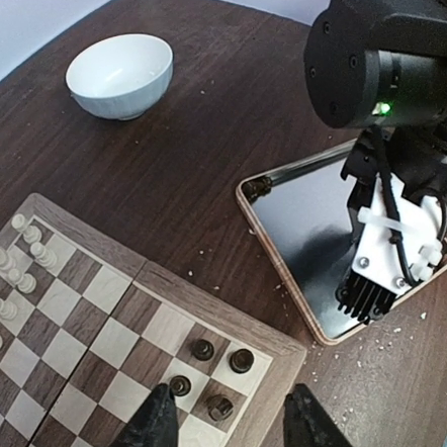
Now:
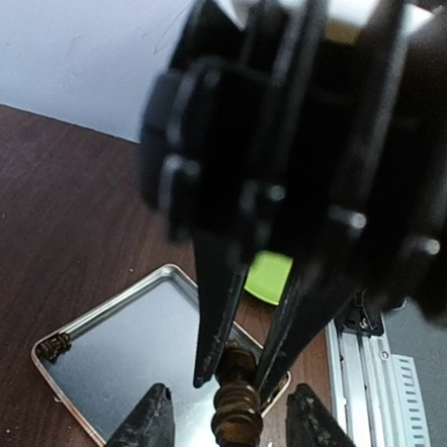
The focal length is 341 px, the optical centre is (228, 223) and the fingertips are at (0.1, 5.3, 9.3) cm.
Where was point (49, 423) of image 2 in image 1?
[240, 250]
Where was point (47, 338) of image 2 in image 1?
[252, 178]
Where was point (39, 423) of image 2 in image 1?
[232, 249]
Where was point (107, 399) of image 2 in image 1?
[298, 238]
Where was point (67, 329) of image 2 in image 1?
[269, 175]
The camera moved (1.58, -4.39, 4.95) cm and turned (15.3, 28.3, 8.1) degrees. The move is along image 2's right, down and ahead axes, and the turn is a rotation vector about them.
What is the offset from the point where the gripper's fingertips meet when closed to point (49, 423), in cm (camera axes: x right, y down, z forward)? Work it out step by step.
Same point in image 1: (240, 250)
Lens distortion: too large to triangulate
Depth ~ 20.4 cm
Right of the camera ~ -13.6 cm
Down from the camera ~ 15.2 cm
From the fingertips = (right, down, depth) - fingertips = (-13.6, 15.2, 20.4) - (0.1, 5.3, 9.3) = (-13.7, 9.9, 11.1) cm
Between the fingers? no
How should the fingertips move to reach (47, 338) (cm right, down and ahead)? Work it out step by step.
Same point in image 1: (252, 178)
Lens distortion: too large to triangulate
Depth ~ 24.0 cm
Right of the camera ~ -14.7 cm
Down from the camera ~ 9.3 cm
From the fingertips = (right, down, depth) - fingertips = (-14.7, 9.3, 24.0) - (0.1, 5.3, 9.3) = (-14.8, 4.0, 14.7) cm
Between the fingers? no
